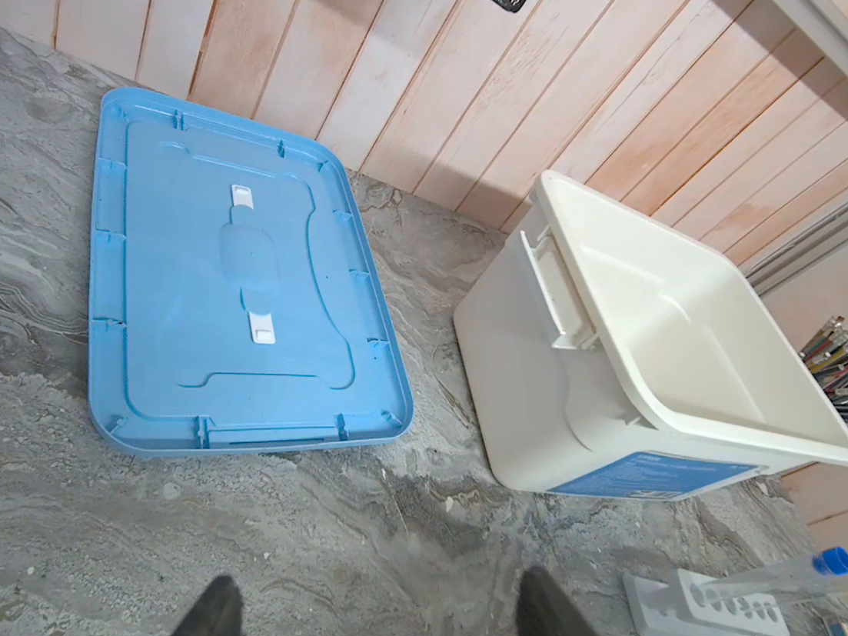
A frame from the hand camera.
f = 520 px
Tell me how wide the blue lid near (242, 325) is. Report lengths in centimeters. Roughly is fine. 25
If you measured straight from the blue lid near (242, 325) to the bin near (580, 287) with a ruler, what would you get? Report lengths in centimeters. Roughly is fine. 26
